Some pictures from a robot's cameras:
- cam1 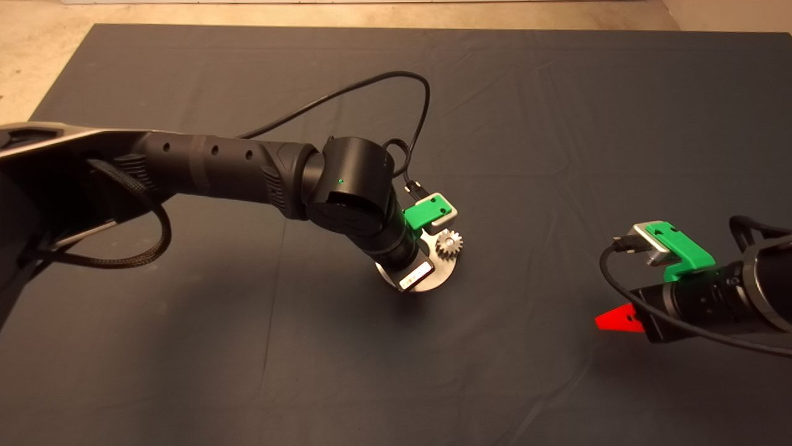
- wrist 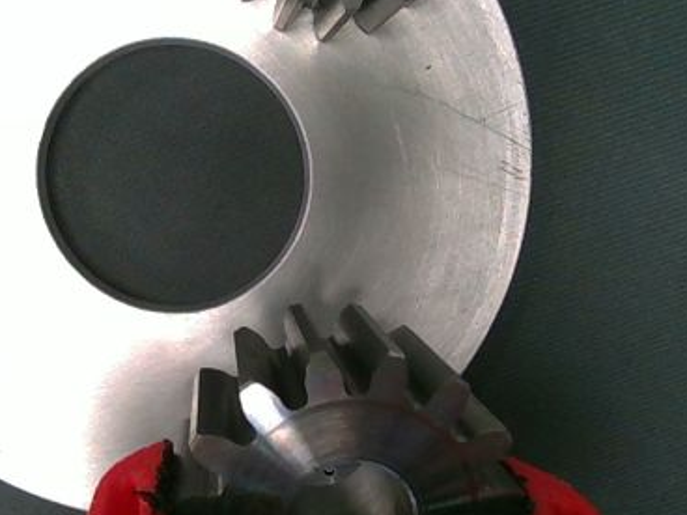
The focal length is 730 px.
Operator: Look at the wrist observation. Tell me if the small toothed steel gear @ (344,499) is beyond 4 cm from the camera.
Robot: Yes
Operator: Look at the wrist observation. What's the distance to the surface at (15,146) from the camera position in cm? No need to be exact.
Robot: 12 cm
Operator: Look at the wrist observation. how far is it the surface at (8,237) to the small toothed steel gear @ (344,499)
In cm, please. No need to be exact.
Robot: 8 cm
